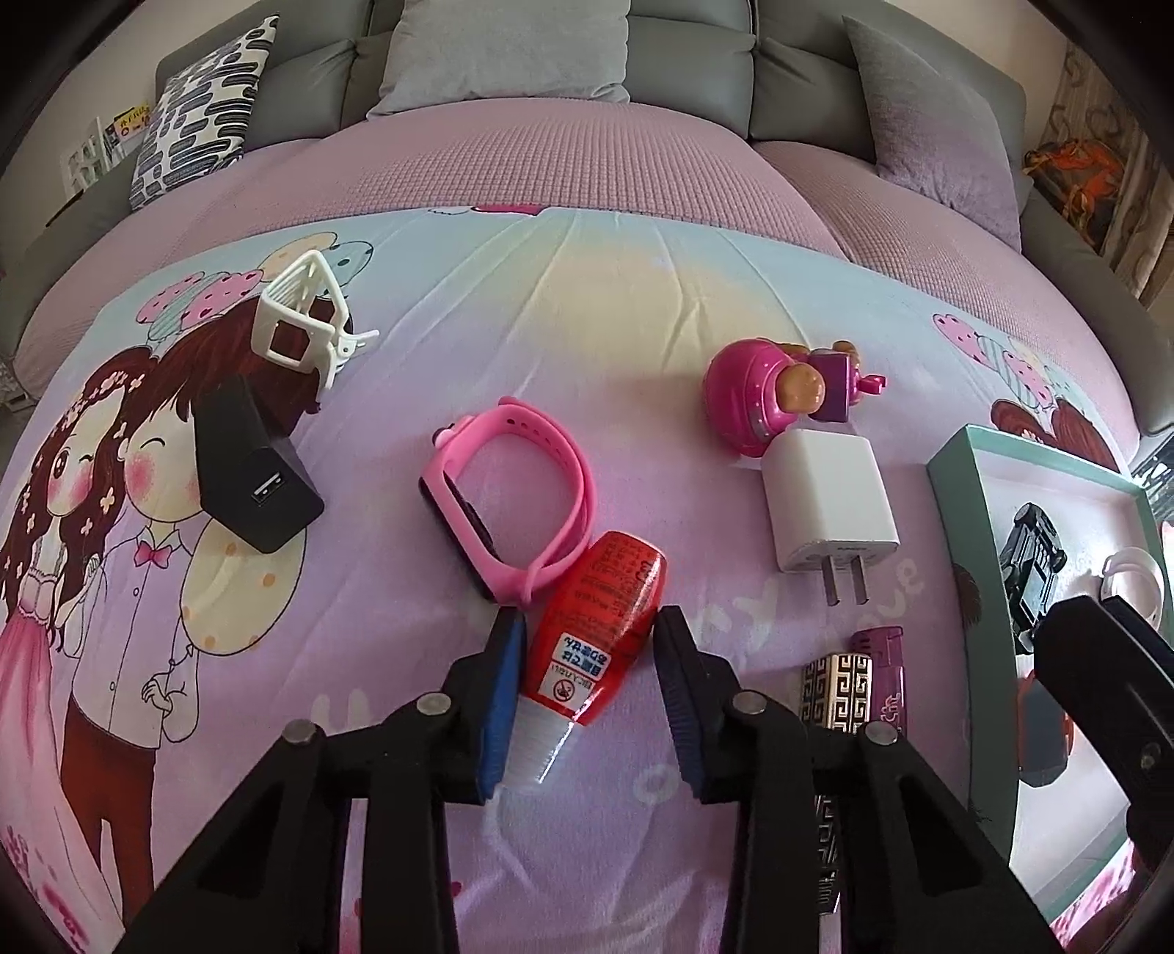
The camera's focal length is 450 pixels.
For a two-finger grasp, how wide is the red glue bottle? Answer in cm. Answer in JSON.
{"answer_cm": 2.5}

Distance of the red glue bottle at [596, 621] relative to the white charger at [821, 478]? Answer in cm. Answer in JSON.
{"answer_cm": 8.3}

